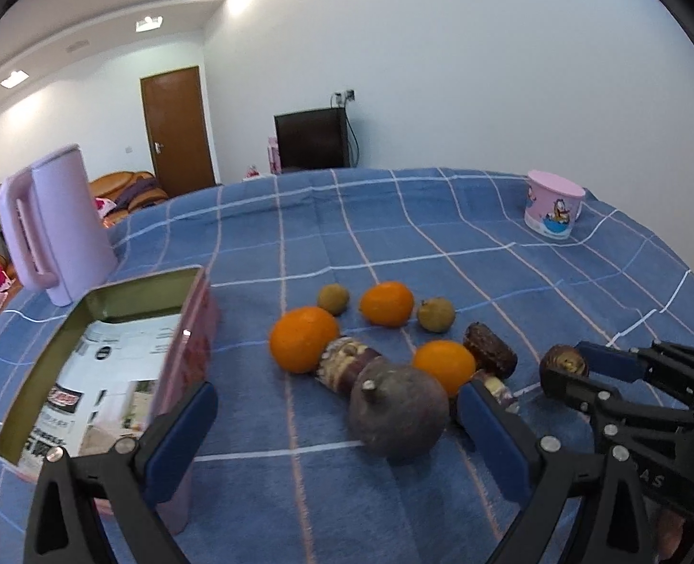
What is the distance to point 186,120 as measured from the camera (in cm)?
321.8

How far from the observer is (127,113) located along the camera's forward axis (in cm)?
256.3

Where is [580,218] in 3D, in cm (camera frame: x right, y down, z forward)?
(40.2, -11.6, 37.7)

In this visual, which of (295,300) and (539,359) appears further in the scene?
(295,300)

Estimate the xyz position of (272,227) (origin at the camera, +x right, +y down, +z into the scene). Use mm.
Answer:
(-100, -75, 381)

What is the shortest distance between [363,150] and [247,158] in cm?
186.1

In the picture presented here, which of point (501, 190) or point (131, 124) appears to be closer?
point (501, 190)

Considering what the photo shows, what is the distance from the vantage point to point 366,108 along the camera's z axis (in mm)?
1444

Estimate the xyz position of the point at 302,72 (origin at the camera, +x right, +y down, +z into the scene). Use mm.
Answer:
(-298, -1506, 1687)

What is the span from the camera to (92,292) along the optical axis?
20.8 cm

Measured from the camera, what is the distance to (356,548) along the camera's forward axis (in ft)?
0.290

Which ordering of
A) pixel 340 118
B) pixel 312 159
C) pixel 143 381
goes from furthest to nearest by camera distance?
1. pixel 312 159
2. pixel 340 118
3. pixel 143 381

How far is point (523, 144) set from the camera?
35.38 inches

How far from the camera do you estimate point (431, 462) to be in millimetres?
125

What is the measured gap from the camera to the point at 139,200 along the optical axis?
2.492m

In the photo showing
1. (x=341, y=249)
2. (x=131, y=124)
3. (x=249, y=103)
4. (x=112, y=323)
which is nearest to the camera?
(x=112, y=323)

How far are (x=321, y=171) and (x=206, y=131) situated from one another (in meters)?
4.191

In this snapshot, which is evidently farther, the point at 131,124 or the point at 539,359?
the point at 131,124

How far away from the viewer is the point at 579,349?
0.472 feet

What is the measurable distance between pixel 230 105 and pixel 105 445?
3624 mm

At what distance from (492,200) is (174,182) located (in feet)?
13.936

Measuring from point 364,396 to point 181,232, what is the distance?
15.16 inches

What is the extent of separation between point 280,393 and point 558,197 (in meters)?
0.425
